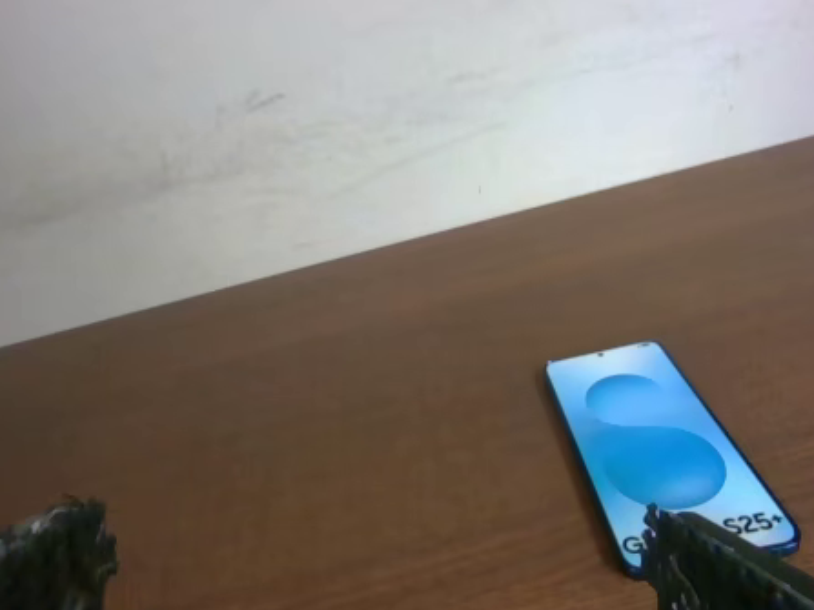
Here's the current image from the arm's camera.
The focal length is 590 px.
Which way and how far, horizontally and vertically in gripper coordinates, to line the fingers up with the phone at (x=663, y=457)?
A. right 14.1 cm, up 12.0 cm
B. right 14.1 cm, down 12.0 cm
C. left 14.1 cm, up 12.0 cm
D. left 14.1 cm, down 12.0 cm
B
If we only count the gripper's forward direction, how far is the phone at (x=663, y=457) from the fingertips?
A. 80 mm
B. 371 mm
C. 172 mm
C
